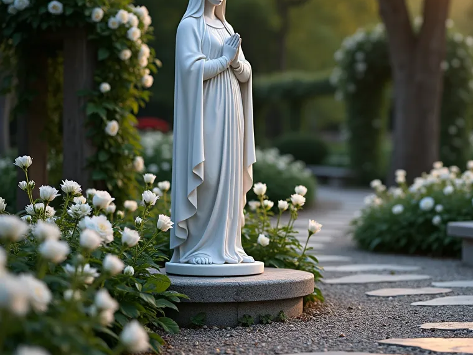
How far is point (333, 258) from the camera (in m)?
7.14
